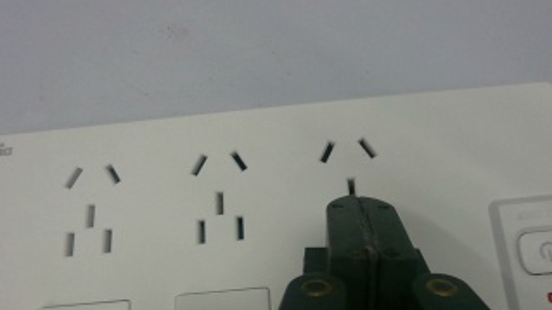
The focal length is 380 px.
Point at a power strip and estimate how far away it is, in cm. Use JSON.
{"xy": [141, 226], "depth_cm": 12.5}
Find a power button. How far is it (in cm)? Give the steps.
Pixel: (547, 246)
Opposite edges: (546, 231), (551, 272)
Span in the image = sqrt((551 - 546)^2 + (272 - 231)^2) = 41 px
Real span: about 1.3 cm
Depth = focal length * real span / span in the image = 380 * 1.3 / 41 = 12.0 cm
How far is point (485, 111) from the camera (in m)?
0.131
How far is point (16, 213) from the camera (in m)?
0.128
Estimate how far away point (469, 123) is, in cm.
13.0
